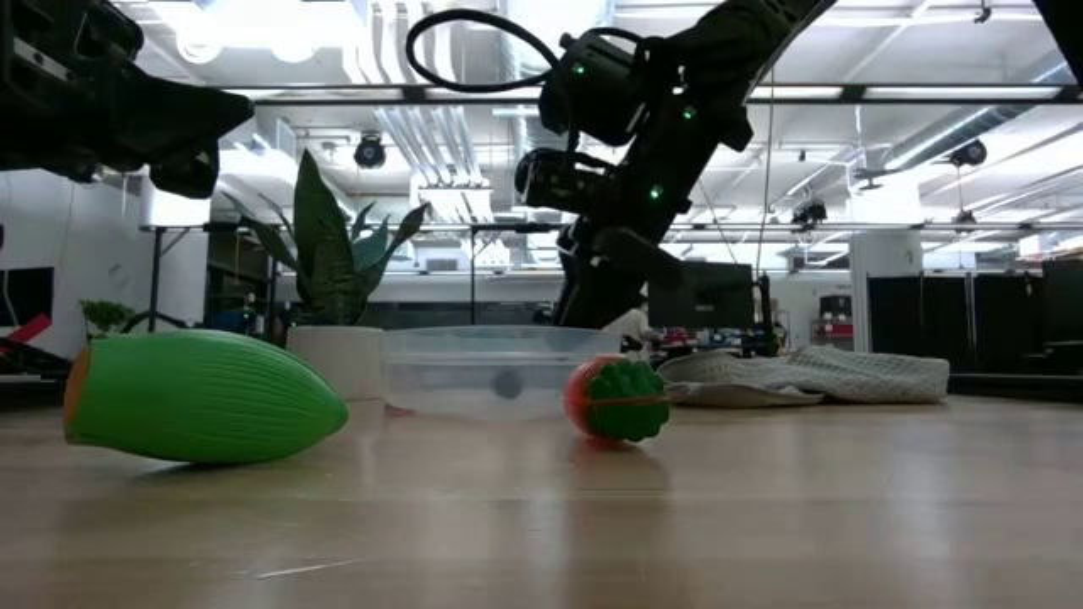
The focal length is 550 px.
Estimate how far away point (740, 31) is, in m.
0.37
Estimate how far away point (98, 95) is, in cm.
33.9
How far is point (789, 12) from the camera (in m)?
0.39
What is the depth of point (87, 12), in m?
0.36
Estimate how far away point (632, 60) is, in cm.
41.7
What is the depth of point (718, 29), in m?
0.38
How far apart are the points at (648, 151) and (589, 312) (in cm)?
12.2
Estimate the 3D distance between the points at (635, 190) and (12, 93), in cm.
35.5
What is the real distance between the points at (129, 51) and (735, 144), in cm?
44.7
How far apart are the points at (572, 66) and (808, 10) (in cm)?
17.3
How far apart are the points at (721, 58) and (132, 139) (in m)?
0.39
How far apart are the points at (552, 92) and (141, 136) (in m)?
0.27
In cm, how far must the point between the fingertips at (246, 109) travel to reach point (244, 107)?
0.4
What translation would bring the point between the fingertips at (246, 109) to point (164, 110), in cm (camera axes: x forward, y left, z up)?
-1.6, 4.5, -0.7
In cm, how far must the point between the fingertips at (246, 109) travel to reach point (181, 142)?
5.0
